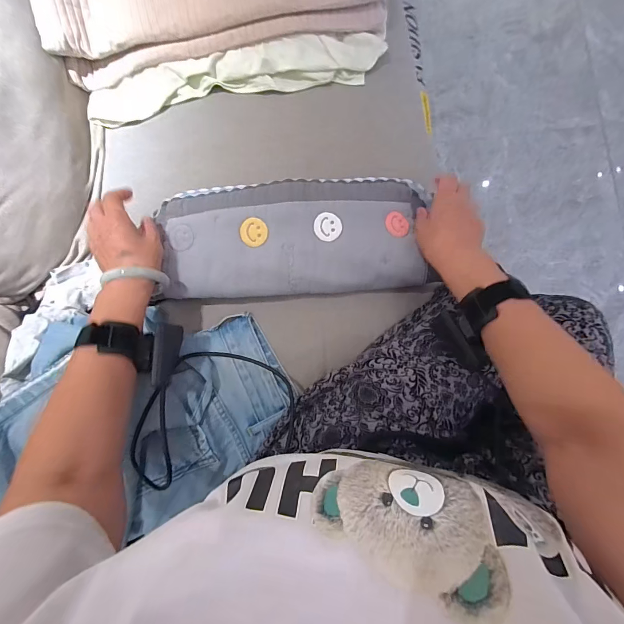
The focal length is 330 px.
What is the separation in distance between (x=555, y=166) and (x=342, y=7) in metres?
0.783

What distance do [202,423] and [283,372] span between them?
123 millimetres

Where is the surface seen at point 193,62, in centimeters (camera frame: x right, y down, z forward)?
(-17.1, -36.0, 48.2)

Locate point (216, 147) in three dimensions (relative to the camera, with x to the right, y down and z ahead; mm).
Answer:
(-137, -237, 482)

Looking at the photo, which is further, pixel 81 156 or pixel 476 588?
pixel 81 156

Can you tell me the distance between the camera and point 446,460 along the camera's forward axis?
1.156 ft

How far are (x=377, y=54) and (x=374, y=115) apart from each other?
0.084m

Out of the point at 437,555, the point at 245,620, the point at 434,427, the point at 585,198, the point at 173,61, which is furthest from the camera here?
the point at 585,198

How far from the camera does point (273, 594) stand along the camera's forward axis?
15.6 centimetres

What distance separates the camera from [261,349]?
1.478 feet

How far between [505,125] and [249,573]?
1.174 m

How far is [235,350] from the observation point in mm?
439

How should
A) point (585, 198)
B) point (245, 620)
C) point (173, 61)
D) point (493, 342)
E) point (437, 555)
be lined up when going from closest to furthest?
point (245, 620) < point (437, 555) < point (493, 342) < point (173, 61) < point (585, 198)

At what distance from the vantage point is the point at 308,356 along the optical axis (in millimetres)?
459

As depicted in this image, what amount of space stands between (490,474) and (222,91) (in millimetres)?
605

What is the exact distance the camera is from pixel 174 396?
1.389ft

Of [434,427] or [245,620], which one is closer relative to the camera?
[245,620]

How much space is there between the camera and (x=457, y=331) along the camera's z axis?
362 millimetres

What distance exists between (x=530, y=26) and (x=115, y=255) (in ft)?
4.312

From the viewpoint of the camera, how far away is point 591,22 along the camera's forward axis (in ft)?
3.249

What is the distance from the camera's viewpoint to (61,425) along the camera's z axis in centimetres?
29.0

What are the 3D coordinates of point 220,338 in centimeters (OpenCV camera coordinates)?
(-12.0, 3.5, 43.6)

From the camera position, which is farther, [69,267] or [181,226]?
[69,267]
